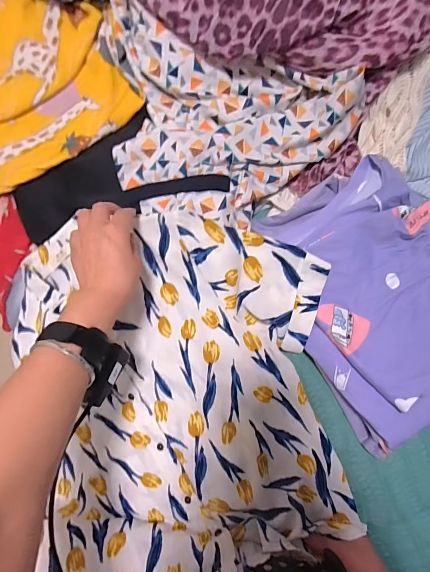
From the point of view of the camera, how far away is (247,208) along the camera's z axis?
51.4 cm

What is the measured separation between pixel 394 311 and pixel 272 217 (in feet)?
0.736

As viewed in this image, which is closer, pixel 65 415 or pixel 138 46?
pixel 65 415

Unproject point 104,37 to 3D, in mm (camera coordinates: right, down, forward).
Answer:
(-141, -326, 524)

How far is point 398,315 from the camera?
1.371 ft

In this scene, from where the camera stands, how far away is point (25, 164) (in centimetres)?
55.5

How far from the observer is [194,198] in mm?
498

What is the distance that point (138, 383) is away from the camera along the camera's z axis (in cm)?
49.1

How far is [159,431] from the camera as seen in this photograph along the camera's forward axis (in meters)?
0.467

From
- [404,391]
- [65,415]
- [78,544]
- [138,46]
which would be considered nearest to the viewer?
[65,415]

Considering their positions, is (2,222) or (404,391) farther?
(2,222)

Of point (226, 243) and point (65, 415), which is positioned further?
point (226, 243)

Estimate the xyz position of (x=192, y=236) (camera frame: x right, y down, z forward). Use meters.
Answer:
(-0.028, -0.064, 0.496)

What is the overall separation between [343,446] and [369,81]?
0.519 meters

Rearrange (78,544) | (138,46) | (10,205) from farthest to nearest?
1. (10,205)
2. (138,46)
3. (78,544)

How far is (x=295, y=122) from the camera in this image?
50.6 centimetres

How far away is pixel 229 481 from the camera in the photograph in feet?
1.429

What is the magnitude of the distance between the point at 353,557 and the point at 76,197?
2.024 ft

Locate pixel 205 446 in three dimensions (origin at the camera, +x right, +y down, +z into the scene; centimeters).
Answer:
(-1.1, 22.3, 45.3)

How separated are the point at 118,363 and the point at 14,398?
12.7cm

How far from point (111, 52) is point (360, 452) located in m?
0.634

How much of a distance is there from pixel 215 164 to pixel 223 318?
214 millimetres

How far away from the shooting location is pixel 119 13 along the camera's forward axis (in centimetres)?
50.9
